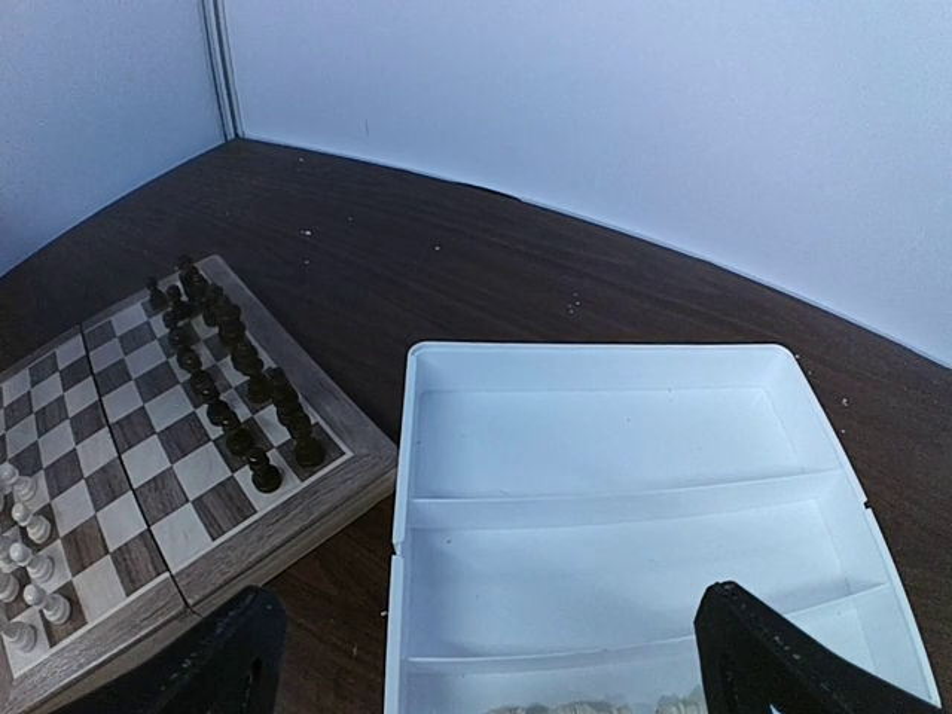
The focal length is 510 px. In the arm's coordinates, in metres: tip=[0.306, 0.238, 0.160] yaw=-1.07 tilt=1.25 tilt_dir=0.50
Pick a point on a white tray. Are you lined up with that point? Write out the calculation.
White tray: pixel (583, 484)
Going straight down, the gripper lands at: (484, 711)
Error right in the image ≈ 0.058 m
Error up in the image ≈ 0.129 m
Image right, in the arm's axes = (cos(yaw), sin(yaw)) = (cos(-1.07), sin(-1.07)) = (0.480, -0.877)
Image up, in the arm's axes = (-sin(yaw), cos(yaw)) = (0.877, 0.480)
Move = error right × image right + error up × image up = 0.058 × (0.480, -0.877) + 0.129 × (0.877, 0.480) = (0.141, 0.011) m
Goal = tip + move = (0.306, 0.238) + (0.141, 0.011) = (0.447, 0.249) m
Length of the move = √(0.141² + 0.011²) = 0.141 m
Lined up (within 0.02 m)? 0.141 ≥ 0.02, so no
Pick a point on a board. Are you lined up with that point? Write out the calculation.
Board: pixel (143, 487)
Going straight down, the gripper lands at: (484, 711)
Error right in the image ≈ -0.197 m
Error up in the image ≈ 0.093 m
Image right, in the arm's axes = (cos(yaw), sin(yaw)) = (cos(-1.07), sin(-1.07)) = (0.480, -0.877)
Image up, in the arm's axes = (-sin(yaw), cos(yaw)) = (0.877, 0.480)
Move = error right × image right + error up × image up = -0.197 × (0.480, -0.877) + 0.093 × (0.877, 0.480) = (-0.013, 0.217) m
Goal = tip + move = (0.306, 0.238) + (-0.013, 0.217) = (0.293, 0.455) m
Length of the move = √((-0.013)² + 0.217²) = 0.217 m
Lined up (within 0.02 m)? 0.217 ≥ 0.02, so no
